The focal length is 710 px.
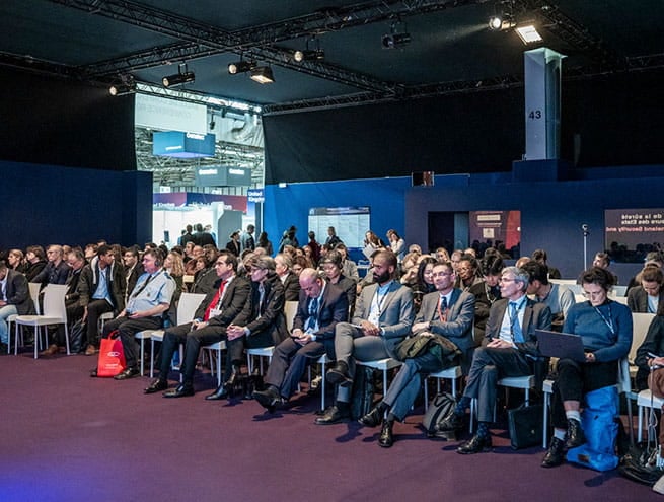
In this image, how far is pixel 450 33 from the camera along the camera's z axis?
39.1 feet

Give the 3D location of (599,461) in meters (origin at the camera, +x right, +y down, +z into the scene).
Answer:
(1.66, 1.30, 4.37)

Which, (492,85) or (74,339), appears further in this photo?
(492,85)

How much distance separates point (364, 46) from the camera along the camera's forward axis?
1293 cm

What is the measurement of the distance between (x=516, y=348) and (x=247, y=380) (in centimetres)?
257

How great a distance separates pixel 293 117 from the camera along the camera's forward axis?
1862cm

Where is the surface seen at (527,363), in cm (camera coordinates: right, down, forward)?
(137, 79, 495)

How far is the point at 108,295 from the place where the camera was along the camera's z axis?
8.43 metres

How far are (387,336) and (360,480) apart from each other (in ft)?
4.78

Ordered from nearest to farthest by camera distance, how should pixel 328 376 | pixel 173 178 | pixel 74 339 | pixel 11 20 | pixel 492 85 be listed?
pixel 328 376
pixel 74 339
pixel 11 20
pixel 492 85
pixel 173 178

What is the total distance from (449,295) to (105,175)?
1140cm

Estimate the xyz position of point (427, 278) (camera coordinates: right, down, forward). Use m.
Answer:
(0.87, 0.25, 6.48)

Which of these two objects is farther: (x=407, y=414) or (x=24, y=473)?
(x=407, y=414)

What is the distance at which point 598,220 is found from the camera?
12.2 metres

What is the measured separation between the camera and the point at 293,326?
243 inches

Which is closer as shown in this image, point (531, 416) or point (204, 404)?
point (531, 416)

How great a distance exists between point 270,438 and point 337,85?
12.4 metres

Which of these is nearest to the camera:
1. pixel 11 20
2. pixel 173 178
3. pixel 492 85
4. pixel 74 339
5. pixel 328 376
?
pixel 328 376

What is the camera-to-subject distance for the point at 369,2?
413 inches

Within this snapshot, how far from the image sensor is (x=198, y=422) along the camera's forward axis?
555 cm

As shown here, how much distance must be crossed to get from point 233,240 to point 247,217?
13155mm

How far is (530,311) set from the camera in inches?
198

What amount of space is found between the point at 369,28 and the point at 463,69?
337 cm
